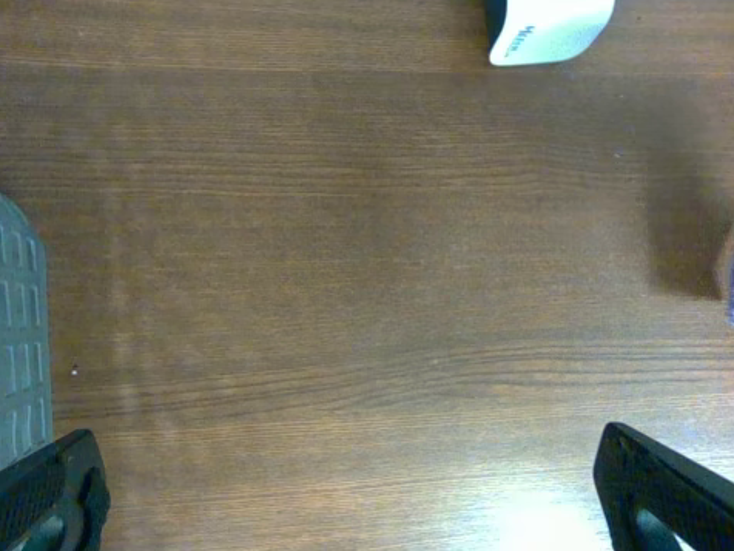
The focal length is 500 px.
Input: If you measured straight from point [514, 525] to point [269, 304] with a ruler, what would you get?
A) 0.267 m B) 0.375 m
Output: A
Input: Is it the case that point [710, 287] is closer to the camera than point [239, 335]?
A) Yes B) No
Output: B
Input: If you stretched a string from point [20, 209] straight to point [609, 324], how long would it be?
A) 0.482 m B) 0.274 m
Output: A
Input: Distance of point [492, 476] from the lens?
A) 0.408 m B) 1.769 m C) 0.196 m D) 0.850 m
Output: A
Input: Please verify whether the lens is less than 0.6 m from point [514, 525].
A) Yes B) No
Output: A
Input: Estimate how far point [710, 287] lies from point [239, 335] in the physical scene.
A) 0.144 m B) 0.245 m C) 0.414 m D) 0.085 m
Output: C
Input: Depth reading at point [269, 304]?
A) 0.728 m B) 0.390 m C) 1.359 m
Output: B
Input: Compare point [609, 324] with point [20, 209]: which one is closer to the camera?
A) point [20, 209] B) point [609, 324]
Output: A
